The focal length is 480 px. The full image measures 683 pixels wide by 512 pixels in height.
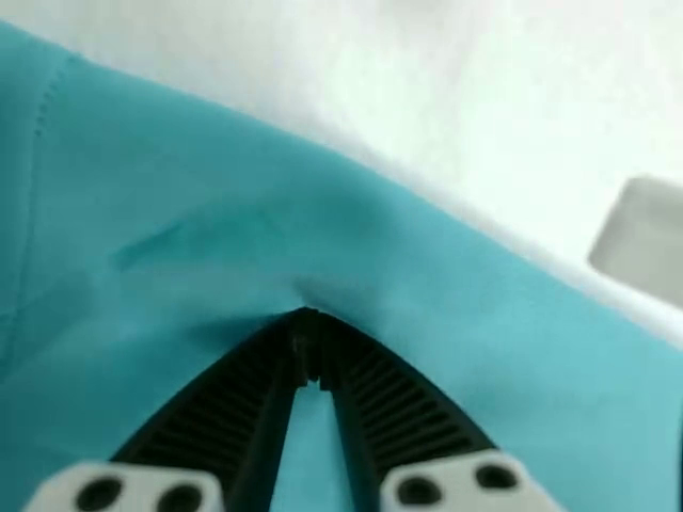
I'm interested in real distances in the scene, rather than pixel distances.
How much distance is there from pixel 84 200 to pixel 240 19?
6.2cm

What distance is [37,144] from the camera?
4.84 inches

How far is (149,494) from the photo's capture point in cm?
7.1

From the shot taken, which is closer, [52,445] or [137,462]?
[137,462]

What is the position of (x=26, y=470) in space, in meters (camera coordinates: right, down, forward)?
(-0.087, 0.060, 0.133)

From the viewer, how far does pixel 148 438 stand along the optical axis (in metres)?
0.085

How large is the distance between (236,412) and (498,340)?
8.6 cm

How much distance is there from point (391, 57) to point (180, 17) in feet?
0.186

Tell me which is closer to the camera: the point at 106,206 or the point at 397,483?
the point at 397,483

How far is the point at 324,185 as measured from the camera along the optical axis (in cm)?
13.0

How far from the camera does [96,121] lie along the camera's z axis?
12.4 centimetres

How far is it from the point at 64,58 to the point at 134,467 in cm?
10.4

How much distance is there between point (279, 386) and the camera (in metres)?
0.106

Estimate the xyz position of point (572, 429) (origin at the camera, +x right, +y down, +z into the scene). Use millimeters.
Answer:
(74, 56, 155)

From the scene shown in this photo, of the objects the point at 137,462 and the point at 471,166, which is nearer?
the point at 137,462

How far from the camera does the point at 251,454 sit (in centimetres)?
8.5

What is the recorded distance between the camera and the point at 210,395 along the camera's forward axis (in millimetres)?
97

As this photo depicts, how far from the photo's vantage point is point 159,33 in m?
0.128

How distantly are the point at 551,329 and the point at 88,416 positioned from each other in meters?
0.138

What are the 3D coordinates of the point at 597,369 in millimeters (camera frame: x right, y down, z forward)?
(80, 36, 153)

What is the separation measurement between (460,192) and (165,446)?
0.334 ft
